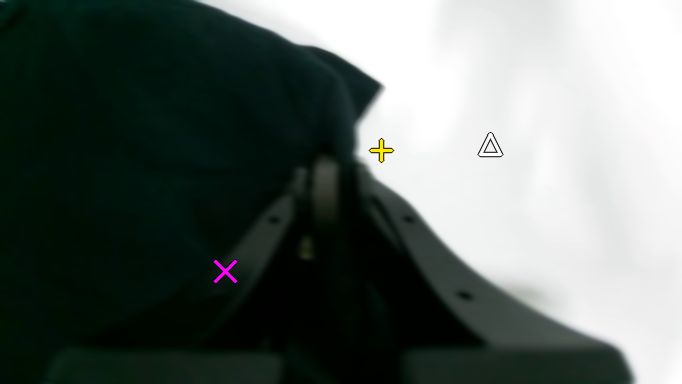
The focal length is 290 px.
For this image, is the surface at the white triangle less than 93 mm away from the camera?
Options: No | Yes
No
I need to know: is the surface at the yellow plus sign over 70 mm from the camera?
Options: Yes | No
Yes
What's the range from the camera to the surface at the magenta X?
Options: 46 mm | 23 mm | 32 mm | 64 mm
64 mm
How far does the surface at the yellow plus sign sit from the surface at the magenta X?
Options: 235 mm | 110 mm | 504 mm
110 mm
